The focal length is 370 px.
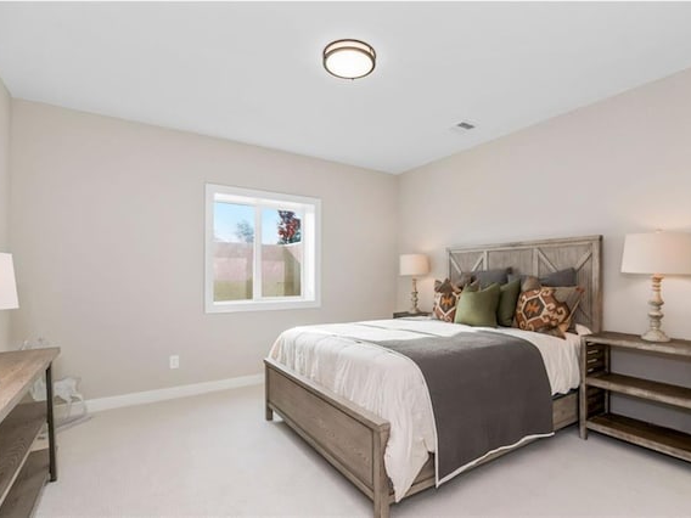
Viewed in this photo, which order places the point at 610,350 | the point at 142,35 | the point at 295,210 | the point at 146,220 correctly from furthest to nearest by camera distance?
the point at 295,210 > the point at 146,220 > the point at 610,350 > the point at 142,35

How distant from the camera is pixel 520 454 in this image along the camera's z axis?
2442 mm

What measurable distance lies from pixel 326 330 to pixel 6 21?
2.76 metres

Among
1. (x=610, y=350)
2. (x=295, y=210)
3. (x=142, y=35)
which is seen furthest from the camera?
(x=295, y=210)

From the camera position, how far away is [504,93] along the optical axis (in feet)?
9.59

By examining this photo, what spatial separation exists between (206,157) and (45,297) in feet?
6.20

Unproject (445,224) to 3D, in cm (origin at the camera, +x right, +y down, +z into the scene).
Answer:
(123, -43, 452)

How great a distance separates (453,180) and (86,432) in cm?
427

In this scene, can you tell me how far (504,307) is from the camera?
320cm

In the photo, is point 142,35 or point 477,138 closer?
point 142,35

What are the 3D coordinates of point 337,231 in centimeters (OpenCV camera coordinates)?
(-10, -35, 479)

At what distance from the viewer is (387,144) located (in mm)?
4126

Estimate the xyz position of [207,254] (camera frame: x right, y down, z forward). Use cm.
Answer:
(-143, -5, 389)

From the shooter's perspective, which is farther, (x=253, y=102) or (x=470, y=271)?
(x=470, y=271)

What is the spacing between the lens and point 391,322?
11.4ft

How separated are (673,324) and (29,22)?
454cm

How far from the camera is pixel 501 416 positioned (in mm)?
2199

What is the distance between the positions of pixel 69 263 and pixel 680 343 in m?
4.70

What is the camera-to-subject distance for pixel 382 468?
1785 millimetres

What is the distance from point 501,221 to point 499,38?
200cm

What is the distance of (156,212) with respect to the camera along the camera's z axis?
12.0 ft

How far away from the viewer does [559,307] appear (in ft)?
9.41

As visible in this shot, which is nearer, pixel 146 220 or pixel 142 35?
pixel 142 35
